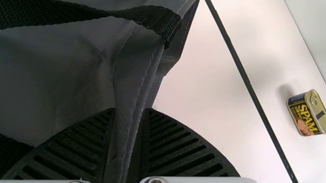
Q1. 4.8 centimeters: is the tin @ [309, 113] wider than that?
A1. Yes

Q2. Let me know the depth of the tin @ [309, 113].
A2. Approx. 0.533 meters

